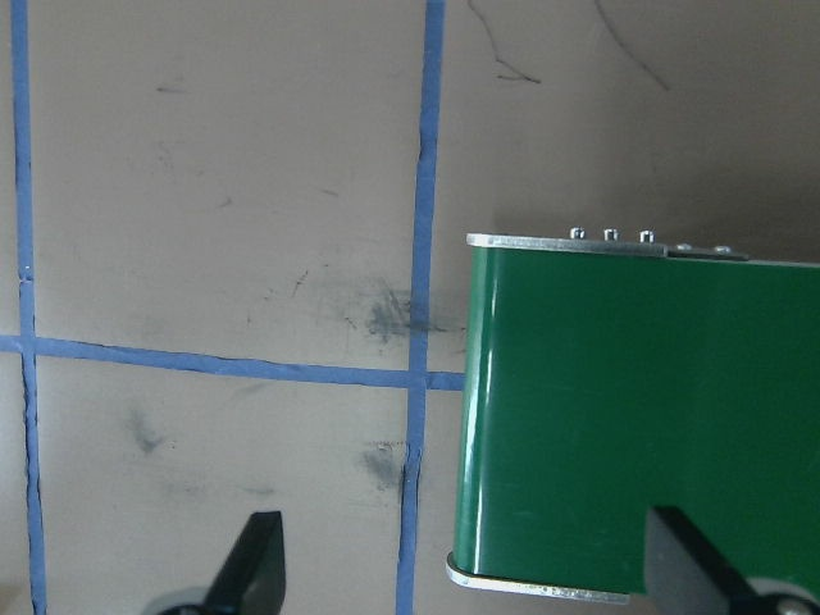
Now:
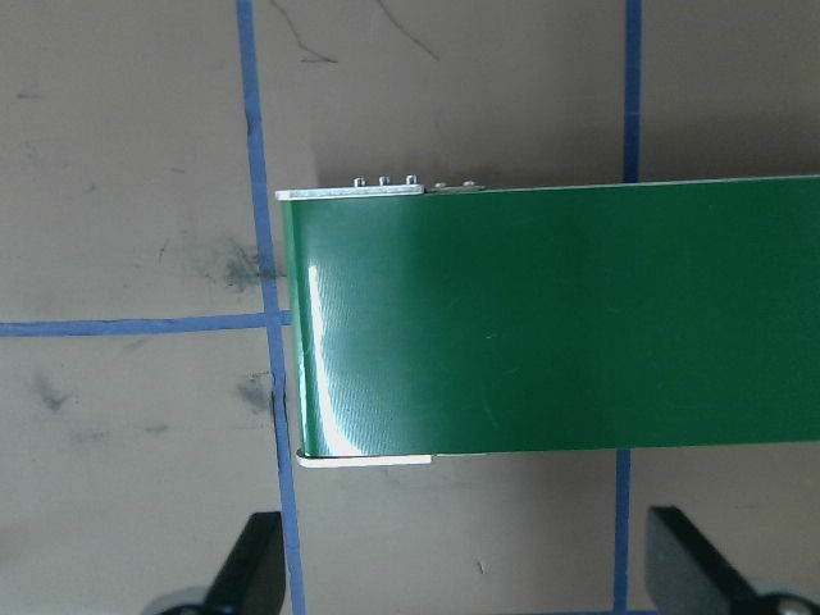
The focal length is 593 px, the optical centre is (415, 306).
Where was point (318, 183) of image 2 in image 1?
[498, 226]
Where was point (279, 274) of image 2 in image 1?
[434, 328]
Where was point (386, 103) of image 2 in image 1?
[593, 136]
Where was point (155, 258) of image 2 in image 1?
[289, 291]
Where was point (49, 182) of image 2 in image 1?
[180, 191]
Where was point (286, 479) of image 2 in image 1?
[405, 573]
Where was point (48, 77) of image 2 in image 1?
[196, 71]
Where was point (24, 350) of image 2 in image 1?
[124, 380]
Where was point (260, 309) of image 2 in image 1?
[404, 366]
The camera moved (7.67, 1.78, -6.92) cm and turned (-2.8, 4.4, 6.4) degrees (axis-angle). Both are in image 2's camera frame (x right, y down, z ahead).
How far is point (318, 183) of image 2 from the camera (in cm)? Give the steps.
Same point in image 1: (498, 226)
Lens distortion: small
Corrected for the turn = (498, 226) rotated by (2.8, -4.4, -6.4) degrees = (442, 191)
Parallax in x = 442 - 318 = 124 px
Pixels from centre = 442 - 415 = 27 px
Depth = (focal length * move right - pixels from centre * move ahead) / parallax = (593 * 7.67 - 27 * (-6.92)) / 124 = (4548.31 - (-186.84)) / 124 = 4735.15 / 124 = 38.2 cm
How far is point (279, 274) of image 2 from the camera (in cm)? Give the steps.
Same point in image 1: (434, 328)
Lens distortion: small
Corrected for the turn = (434, 328) rotated by (2.8, -4.4, -6.4) degrees = (389, 299)
Parallax in x = 389 - 279 = 110 px
Pixels from centre = 389 - 415 = -26 px
Depth = (focal length * move right - pixels from centre * move ahead) / parallax = (593 * 7.67 - (-26) * (-6.92)) / 110 = (4548.31 - 179.92) / 110 = 4368.39 / 110 = 39.7 cm
